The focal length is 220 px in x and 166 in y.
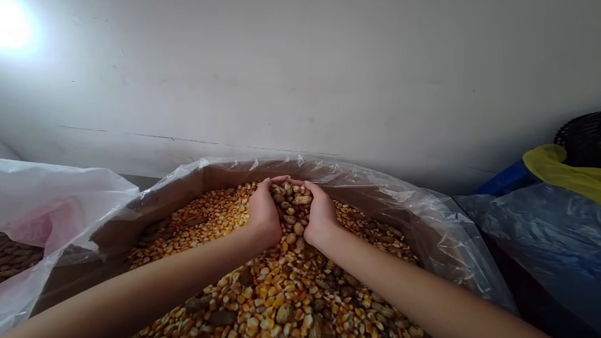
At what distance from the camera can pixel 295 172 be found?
45.4cm

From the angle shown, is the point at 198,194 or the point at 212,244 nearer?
the point at 212,244

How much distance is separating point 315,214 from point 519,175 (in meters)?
0.377

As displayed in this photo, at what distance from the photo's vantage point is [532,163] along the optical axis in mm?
336

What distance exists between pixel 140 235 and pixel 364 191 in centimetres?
38.5

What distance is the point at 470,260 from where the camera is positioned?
12.40 inches

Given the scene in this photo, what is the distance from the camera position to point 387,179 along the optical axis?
41.4 cm

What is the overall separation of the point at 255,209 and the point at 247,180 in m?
0.161

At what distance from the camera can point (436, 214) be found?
1.208ft

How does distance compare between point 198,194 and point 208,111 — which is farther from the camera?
point 198,194

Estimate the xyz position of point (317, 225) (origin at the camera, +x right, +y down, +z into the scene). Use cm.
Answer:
(1.9, 9.3, 30.1)

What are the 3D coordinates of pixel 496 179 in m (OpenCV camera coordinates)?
(0.362, 0.020, 0.452)

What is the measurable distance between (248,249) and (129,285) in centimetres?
11.2

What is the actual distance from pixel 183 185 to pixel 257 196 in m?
0.147

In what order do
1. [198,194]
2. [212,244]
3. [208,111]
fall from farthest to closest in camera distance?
[198,194]
[208,111]
[212,244]

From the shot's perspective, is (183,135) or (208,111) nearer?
(208,111)

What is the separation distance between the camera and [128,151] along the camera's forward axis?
0.478m

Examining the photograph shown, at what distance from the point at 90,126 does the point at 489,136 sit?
80.7 cm

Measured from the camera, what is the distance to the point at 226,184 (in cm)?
44.5

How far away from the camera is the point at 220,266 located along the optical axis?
247 mm

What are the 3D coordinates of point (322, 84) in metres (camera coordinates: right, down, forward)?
(0.035, -0.179, 0.327)

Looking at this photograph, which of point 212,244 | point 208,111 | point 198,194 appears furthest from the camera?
point 198,194

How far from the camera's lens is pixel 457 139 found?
44.3cm
